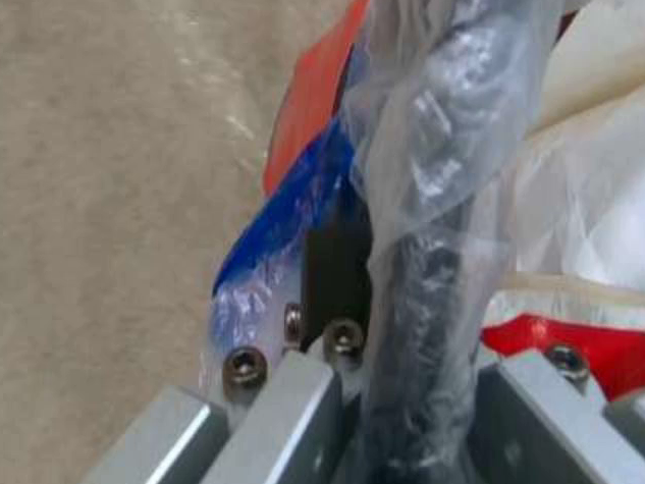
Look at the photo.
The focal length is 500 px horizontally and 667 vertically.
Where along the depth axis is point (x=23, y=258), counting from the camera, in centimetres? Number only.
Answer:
39.7
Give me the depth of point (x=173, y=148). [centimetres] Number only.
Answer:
44.8
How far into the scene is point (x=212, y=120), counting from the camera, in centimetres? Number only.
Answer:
46.2
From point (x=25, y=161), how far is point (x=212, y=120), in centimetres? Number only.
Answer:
15.7
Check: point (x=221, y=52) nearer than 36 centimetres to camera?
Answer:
no
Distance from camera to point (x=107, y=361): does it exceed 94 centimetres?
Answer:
no
